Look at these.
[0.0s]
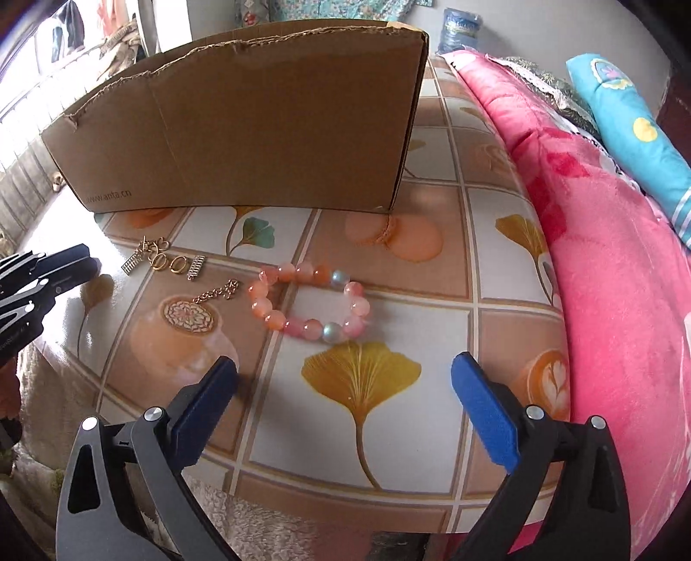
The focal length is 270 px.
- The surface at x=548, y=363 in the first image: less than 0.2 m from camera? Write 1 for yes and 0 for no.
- 1
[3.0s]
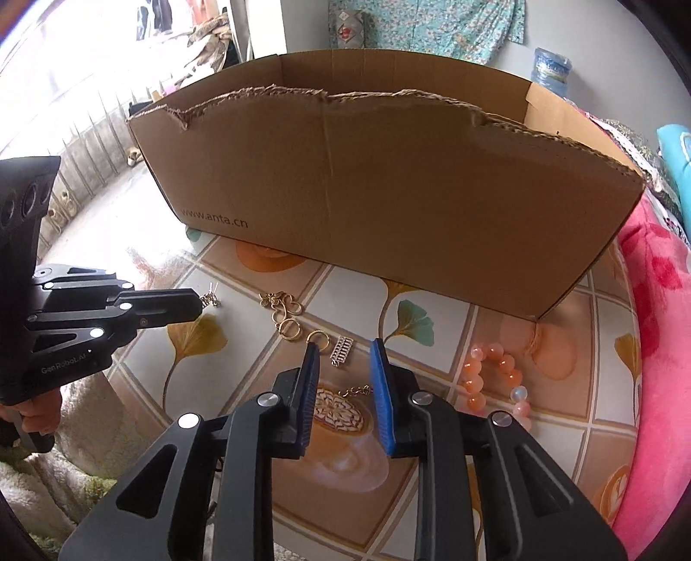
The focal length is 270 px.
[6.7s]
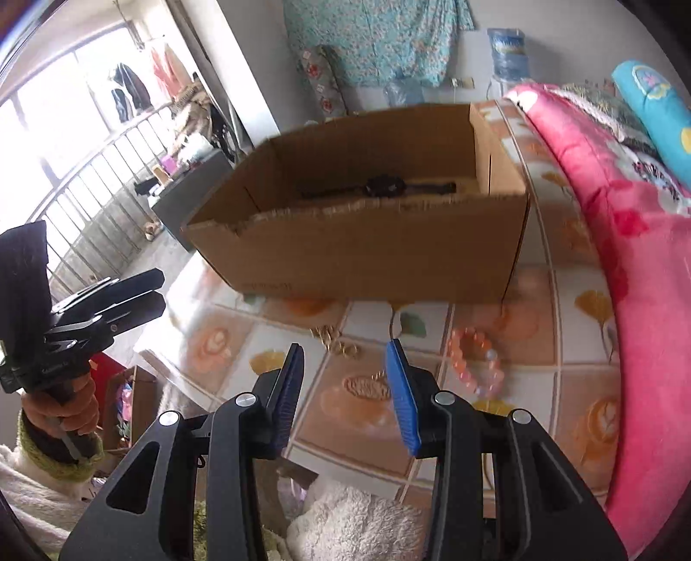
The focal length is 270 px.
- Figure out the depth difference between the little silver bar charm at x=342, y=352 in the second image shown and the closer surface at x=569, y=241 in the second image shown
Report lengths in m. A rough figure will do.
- about 0.05 m
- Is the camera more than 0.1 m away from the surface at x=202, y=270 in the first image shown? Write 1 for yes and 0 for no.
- 1
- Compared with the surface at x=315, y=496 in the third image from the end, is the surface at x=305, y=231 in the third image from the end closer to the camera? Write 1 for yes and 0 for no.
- 0
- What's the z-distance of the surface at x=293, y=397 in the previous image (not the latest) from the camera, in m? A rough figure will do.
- about 0.08 m
